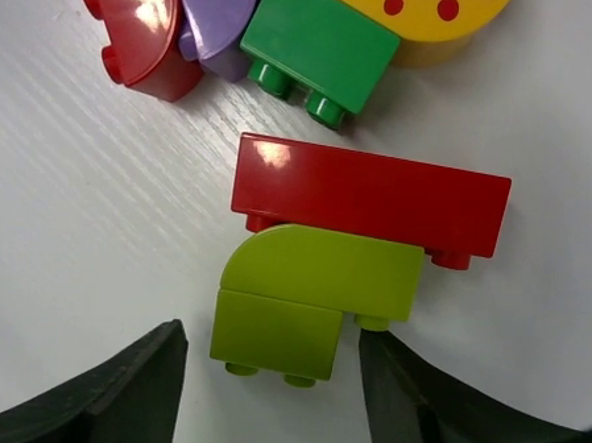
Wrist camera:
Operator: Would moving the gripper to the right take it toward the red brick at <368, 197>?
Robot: yes
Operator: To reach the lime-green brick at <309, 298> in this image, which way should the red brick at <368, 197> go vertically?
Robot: down
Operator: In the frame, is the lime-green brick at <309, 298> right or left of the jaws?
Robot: right
